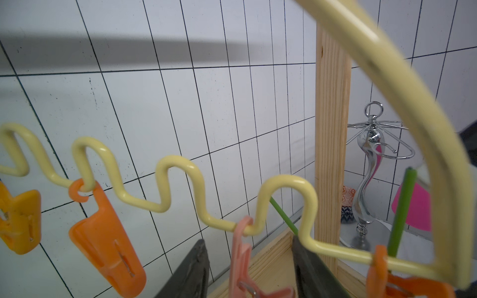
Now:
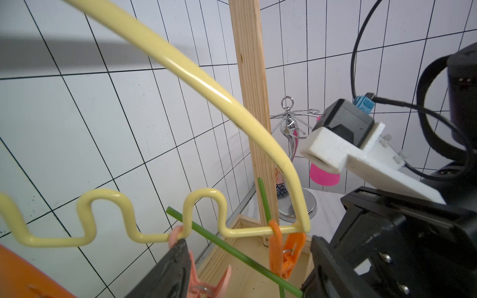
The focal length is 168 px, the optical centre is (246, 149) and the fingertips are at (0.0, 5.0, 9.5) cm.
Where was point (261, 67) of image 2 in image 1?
[346, 62]
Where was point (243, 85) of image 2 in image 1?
[319, 84]
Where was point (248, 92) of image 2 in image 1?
[324, 92]
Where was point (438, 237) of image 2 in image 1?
out of view
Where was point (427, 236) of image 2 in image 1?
out of view
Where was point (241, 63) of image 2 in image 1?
[321, 58]
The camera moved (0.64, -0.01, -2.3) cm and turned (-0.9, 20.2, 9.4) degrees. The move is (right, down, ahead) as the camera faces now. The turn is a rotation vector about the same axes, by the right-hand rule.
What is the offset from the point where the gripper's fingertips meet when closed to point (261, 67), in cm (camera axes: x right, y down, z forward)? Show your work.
Match in image 1: (346, 62)
Lens distortion: small
Without the rotation = (346, 62) rotated by (0.9, -20.2, -9.4) degrees = (265, 60)
Disparity in y = 60 − 67 = -7 px, too small to triangulate
Depth ≈ 27.6 cm
Right of the camera ≈ 2.5 cm
Down from the camera ≈ -12.8 cm
From the fingertips = (right, down, depth) − fingertips = (2.5, -12.8, 27.6) − (0.0, 5.0, 9.5) = (2.5, -17.8, 18.1) cm
Would the fingertips close on that exact spot? no
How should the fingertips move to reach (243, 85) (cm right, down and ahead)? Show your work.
Match in image 1: (319, 84)
Lens distortion: small
Without the rotation = (319, 84) rotated by (0.9, -20.2, -9.4) degrees = (245, 80)
Disparity in y = 80 − 85 = -5 px, too small to triangulate
Depth ≈ 29.9 cm
Right of the camera ≈ -0.5 cm
Down from the camera ≈ -10.8 cm
From the fingertips = (right, down, depth) − fingertips = (-0.5, -10.8, 29.9) − (0.0, 5.0, 9.5) = (-0.5, -15.8, 20.4) cm
Would the fingertips close on that exact spot? no
